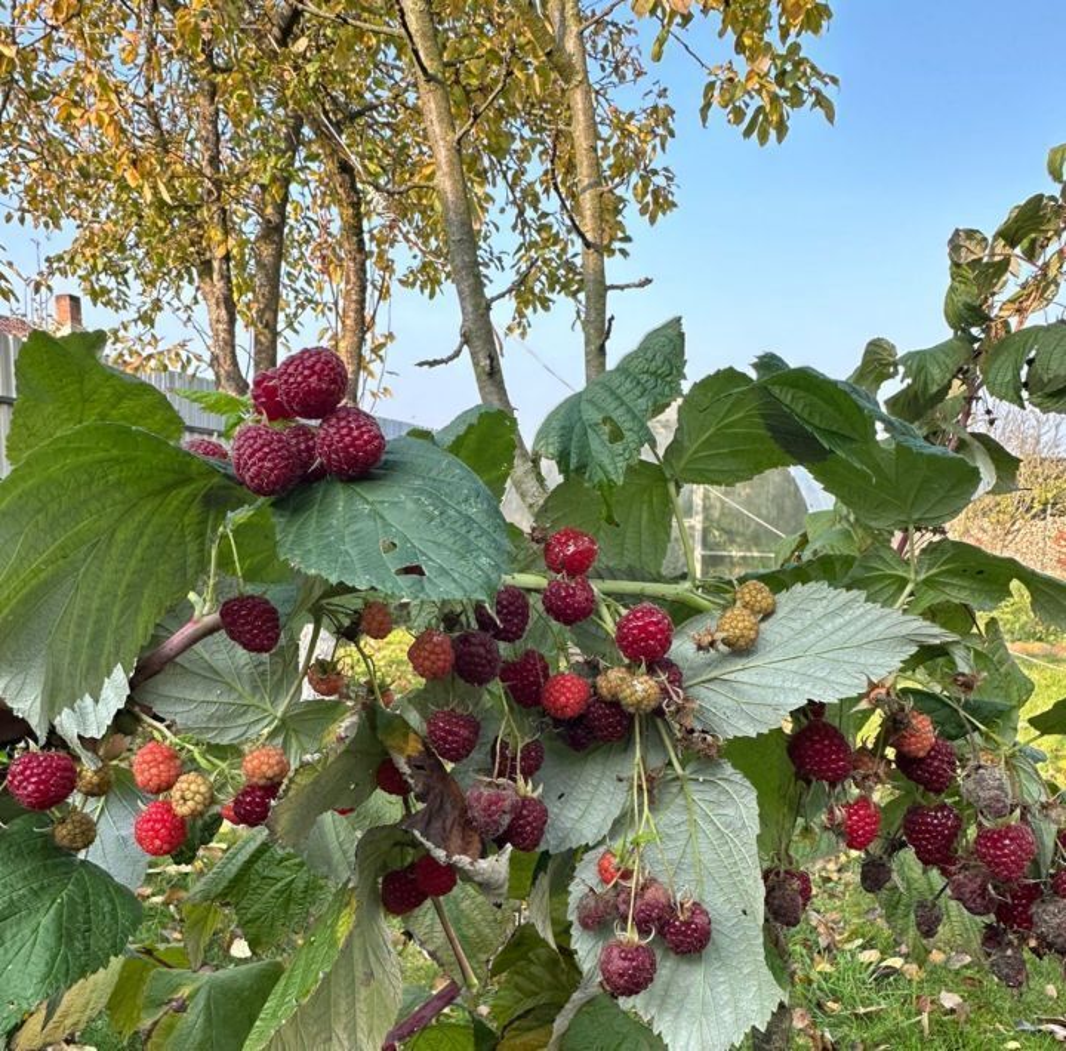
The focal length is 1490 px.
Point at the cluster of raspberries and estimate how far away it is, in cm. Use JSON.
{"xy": [296, 438], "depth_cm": 44.0}
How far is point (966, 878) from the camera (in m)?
0.55
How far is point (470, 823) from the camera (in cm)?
46.7
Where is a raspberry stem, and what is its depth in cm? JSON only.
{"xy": [627, 589], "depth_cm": 53.5}
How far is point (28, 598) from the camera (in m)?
0.43
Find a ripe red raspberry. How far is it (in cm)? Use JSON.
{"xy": [350, 443], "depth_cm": 43.5}
